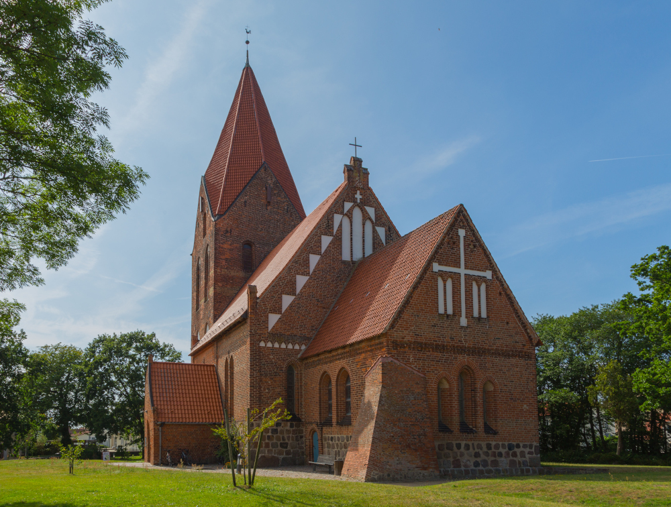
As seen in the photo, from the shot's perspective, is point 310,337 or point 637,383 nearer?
point 310,337

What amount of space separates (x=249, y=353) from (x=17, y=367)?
23.1 metres

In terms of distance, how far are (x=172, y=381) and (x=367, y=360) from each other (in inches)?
420

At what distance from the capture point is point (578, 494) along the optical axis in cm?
1148

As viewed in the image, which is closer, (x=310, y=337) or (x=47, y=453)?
(x=310, y=337)

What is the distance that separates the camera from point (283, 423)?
20.1m

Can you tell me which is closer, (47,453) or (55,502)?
(55,502)

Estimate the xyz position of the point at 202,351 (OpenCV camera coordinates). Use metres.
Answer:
(-6.27, 4.62, 27.95)

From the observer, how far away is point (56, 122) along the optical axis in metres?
11.0

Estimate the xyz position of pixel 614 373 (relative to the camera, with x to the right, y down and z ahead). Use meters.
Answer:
(13.89, 5.97, 29.44)

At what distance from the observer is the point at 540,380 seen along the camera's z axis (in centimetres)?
3562

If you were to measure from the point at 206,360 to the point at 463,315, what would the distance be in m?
13.9

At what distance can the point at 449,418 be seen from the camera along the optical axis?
16.5 m

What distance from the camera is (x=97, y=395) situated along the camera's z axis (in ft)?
134

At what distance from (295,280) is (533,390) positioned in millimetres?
8771

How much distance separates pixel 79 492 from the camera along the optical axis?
1161cm

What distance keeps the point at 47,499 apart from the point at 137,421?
106 feet

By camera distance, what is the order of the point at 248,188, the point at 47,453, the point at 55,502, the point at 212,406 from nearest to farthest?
the point at 55,502 < the point at 212,406 < the point at 248,188 < the point at 47,453

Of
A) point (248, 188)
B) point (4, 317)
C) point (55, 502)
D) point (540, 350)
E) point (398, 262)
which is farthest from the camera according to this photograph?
point (540, 350)

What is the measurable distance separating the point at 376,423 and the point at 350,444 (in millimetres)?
1248

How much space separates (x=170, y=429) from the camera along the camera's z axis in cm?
2194

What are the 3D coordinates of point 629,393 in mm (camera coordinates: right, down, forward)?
(14294, 6812, 28781)

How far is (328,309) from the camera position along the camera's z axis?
21.5m
